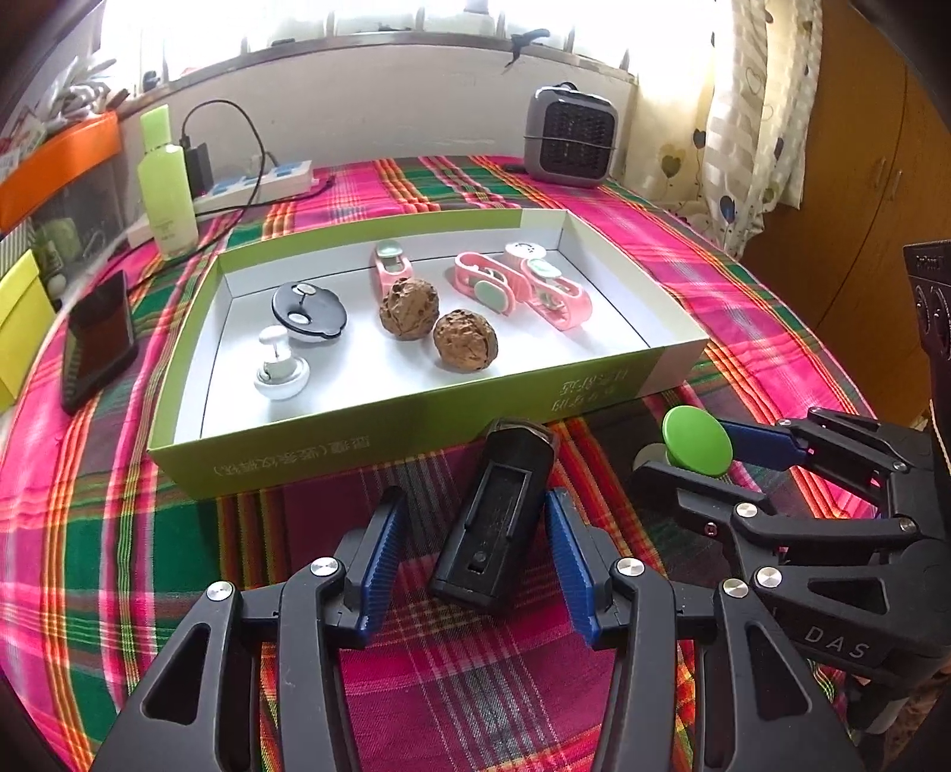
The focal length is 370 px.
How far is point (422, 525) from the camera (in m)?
0.123
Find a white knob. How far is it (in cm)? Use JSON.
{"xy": [281, 372], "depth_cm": 13.8}
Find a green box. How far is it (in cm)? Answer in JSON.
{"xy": [416, 416], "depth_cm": 11.9}
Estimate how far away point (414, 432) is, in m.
0.126
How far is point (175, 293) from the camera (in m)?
0.202
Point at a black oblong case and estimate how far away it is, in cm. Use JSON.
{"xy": [494, 517], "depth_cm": 10.6}
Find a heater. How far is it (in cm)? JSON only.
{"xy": [574, 134], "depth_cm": 34.7}
